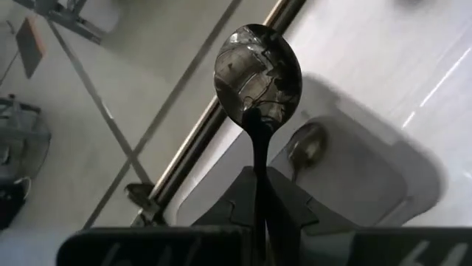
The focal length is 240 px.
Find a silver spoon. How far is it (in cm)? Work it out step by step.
Position in the image: (307, 146)
Edge pixels: (290, 163), (324, 129)
Size in the image = √((324 − 290)² + (163 − 129)²) = 48 px
Actual size ≈ 5.3 cm
Distance from the camera = focal length × actual size / size in the image = 240 × 5.3 / 48 = 26.5 cm
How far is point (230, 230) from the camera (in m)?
0.035
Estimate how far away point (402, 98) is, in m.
0.234
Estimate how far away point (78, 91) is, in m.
2.442
